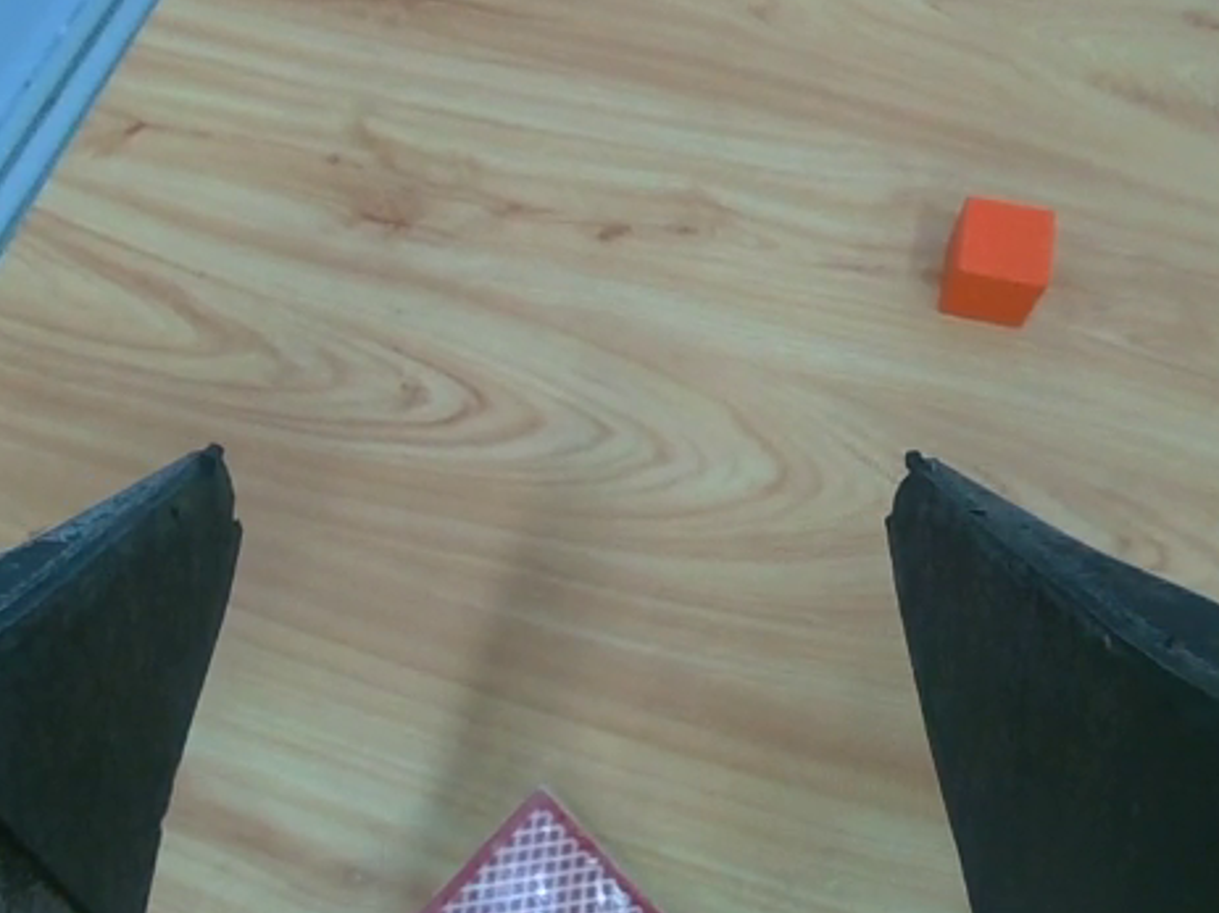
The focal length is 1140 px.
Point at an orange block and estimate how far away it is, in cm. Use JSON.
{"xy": [999, 264], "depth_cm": 30.6}
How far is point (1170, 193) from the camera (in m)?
0.34
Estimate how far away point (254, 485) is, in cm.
31.0
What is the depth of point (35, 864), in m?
0.09
